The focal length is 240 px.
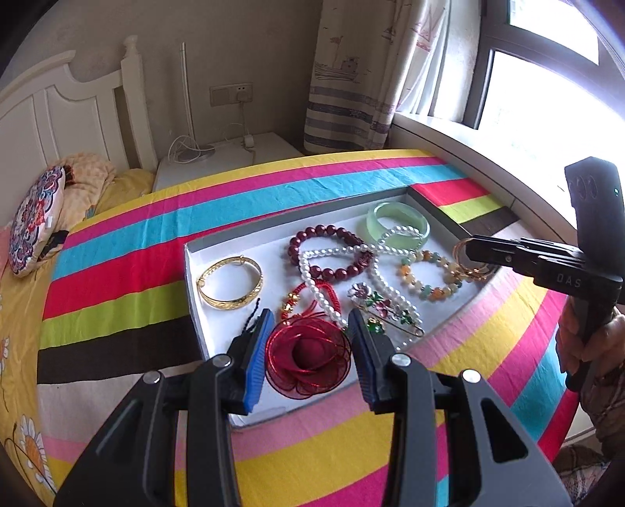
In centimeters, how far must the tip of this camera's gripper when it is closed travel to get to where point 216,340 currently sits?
9.2

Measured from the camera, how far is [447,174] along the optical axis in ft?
1.43

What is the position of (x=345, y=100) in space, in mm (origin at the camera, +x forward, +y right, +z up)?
(669, 111, 515)

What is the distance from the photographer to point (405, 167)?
432 millimetres

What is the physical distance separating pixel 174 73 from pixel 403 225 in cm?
95.7

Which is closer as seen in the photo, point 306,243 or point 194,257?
point 194,257

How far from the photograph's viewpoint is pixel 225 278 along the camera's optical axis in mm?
215

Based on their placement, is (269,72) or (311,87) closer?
(311,87)

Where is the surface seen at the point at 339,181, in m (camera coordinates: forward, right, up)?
(0.363, 0.044, 0.118)

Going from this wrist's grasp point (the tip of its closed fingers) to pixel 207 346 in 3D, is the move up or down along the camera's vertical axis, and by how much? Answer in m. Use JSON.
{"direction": "down", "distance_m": 0.030}

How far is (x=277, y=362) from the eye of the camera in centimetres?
9.9

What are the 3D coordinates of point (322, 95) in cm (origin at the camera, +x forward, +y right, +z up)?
(67.5, 3.6, 53.8)

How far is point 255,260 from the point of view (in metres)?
0.23

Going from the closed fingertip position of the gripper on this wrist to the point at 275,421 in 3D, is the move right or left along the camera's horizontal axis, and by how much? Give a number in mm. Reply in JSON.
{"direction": "left", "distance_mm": 25}

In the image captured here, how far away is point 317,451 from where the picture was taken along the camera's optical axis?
0.12 m

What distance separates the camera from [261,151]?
0.79 m

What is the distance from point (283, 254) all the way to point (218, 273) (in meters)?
0.07

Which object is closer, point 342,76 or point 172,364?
point 172,364

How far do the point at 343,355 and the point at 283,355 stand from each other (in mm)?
27

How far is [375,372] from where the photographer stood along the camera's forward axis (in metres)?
0.07

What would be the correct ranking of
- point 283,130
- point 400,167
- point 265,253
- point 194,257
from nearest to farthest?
point 194,257 < point 265,253 < point 400,167 < point 283,130

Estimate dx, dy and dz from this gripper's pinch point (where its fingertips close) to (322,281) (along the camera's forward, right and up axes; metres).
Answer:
(0.086, 0.010, 0.013)

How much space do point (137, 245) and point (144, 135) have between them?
0.75 meters

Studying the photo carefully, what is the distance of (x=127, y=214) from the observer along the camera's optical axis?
28.7 centimetres

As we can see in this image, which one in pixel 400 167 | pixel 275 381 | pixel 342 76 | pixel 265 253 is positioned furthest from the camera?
pixel 342 76

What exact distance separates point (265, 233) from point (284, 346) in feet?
0.52

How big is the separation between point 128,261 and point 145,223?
0.234ft
